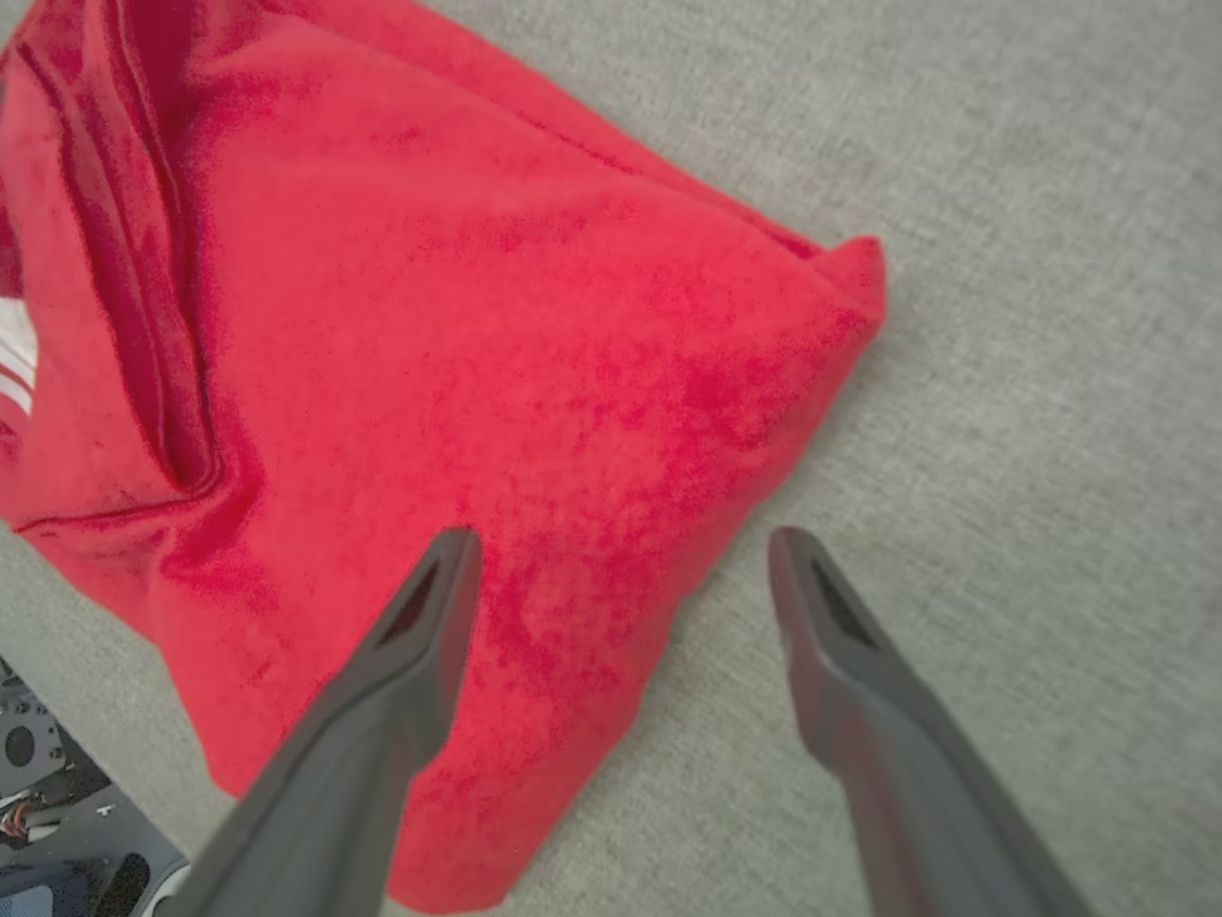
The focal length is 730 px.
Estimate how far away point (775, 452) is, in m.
0.135
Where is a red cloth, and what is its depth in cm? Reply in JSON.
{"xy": [412, 321], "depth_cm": 15.1}
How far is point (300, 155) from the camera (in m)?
0.163
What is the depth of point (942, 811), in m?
0.066
